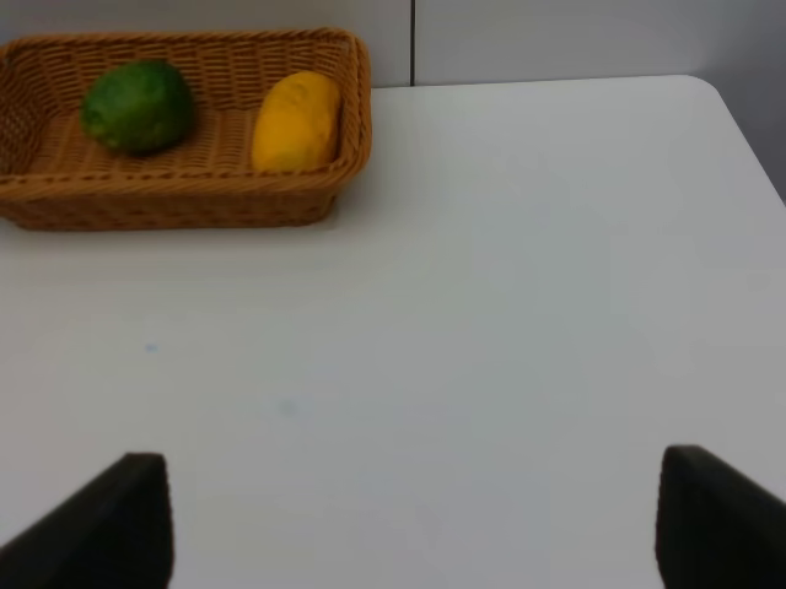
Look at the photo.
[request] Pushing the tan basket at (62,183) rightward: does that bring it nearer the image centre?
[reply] yes
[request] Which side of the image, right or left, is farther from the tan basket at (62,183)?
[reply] right
